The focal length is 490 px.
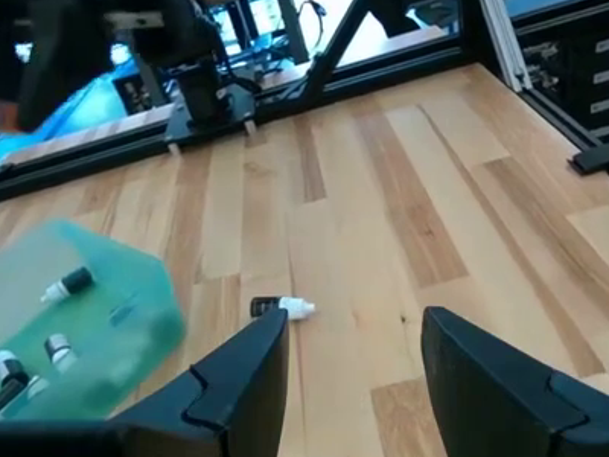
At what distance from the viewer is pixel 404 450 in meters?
0.27

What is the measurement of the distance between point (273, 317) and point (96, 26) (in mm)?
288

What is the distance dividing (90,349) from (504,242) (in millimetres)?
306

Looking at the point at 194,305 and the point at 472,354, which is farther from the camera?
the point at 194,305

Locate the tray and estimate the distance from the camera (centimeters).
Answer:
(110, 326), 32.9 centimeters

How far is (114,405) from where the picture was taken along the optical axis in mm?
348

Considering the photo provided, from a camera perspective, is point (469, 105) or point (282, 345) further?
point (469, 105)

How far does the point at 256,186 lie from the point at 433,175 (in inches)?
7.45

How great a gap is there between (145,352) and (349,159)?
29.4 cm

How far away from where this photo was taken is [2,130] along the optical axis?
287 mm

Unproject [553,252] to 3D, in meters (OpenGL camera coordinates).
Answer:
(0.182, -0.017, -0.355)

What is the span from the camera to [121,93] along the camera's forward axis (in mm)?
2500

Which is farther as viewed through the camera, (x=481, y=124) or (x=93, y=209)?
(x=93, y=209)

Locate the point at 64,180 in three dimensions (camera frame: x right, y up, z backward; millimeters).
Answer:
(-334, 66, -695)

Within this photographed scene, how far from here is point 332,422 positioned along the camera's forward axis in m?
0.29

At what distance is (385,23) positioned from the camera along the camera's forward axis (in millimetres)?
2372

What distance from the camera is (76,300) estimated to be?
1.520 ft

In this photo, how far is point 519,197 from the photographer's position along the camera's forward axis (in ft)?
1.35
